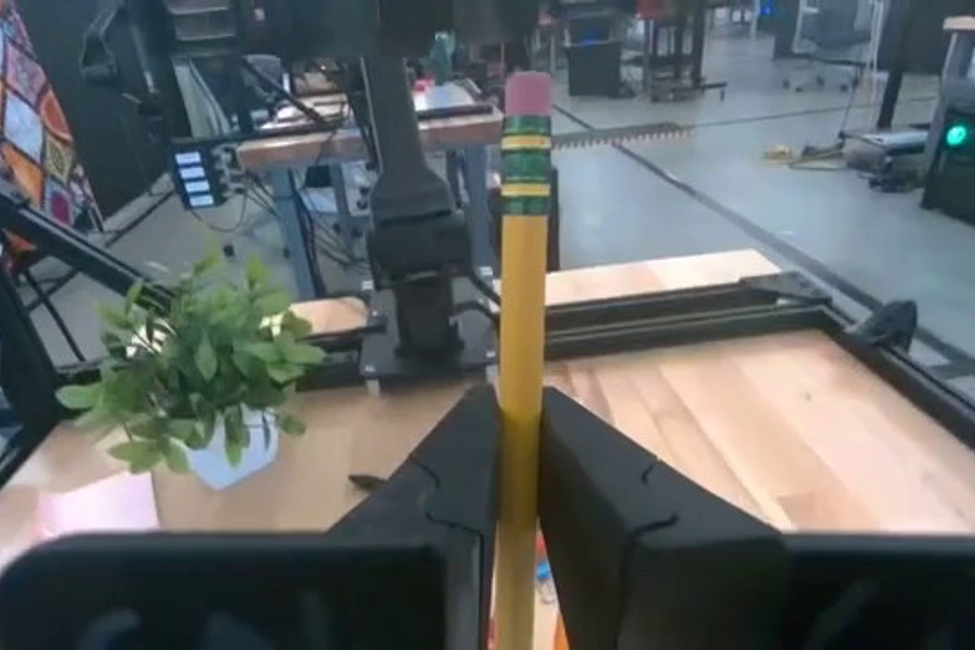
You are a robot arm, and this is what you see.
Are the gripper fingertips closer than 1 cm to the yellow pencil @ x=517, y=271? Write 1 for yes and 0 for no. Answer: 0
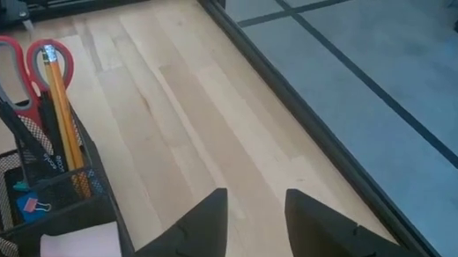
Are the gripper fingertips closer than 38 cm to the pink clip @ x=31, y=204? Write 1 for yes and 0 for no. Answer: 1
